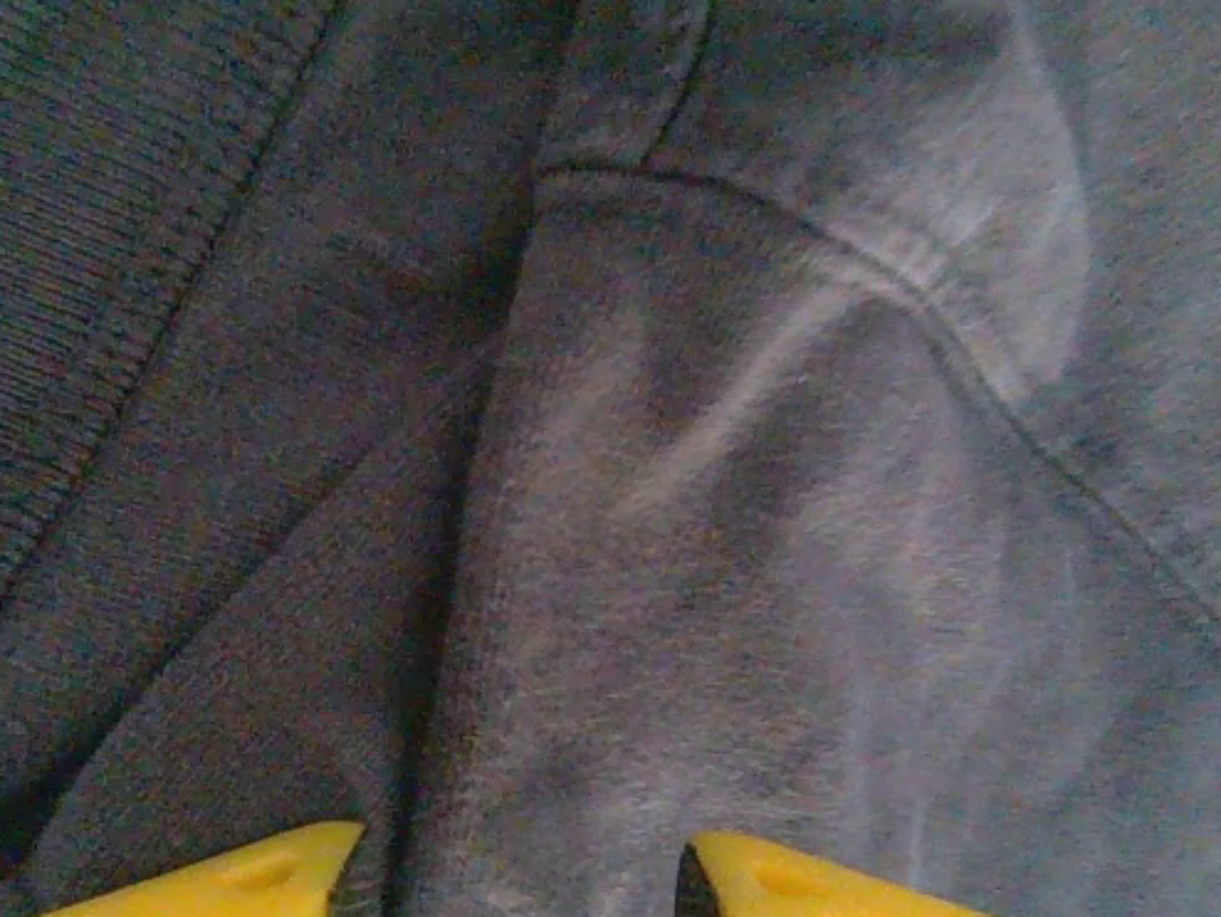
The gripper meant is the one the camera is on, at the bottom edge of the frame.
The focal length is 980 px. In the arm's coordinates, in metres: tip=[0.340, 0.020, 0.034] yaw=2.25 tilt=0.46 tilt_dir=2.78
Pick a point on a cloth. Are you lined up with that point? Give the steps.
Cloth: at (549, 401)
Spot straight below the gripper: (523, 870)
Offset right in the image ≈ 0.005 m
Offset up in the image ≈ 0.045 m
Image right, in the arm's axes = (cos(yaw), sin(yaw)) = (cos(2.25), sin(2.25)) = (-0.628, 0.778)
Image up, in the arm's axes = (-sin(yaw), cos(yaw)) = (-0.778, -0.628)
Move = offset right × image right + offset up × image up = 0.005 × (-0.628, 0.778) + 0.045 × (-0.778, -0.628) = (-0.038, -0.024) m
New position = tip + move = (0.340, 0.020) + (-0.038, -0.024) = (0.302, -0.004) m
Length of the move = √((-0.038)² + (-0.024)²) = 0.045 m
Lined up (within 0.02 m)? 0.045 ≥ 0.02, so no
